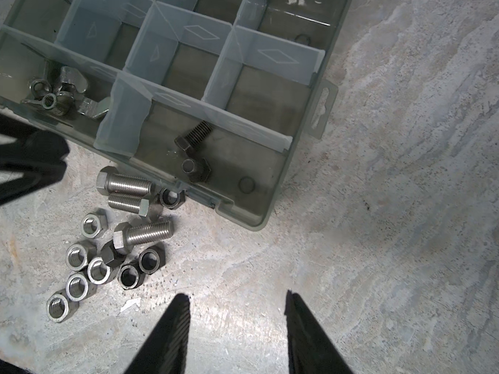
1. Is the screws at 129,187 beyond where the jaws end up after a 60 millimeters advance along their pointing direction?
Yes
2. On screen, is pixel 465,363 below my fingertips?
Yes.
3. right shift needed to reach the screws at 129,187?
No
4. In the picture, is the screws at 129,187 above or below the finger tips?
The screws at 129,187 appears above the finger tips in the picture.
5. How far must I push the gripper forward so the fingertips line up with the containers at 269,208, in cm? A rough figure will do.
That'd be 8 centimeters.
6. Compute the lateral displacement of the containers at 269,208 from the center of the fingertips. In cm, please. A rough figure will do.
Around 3 centimeters right.
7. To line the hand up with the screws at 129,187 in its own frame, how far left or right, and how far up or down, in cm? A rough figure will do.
It's 9 centimeters left and 3 centimeters down in the gripper's frame.
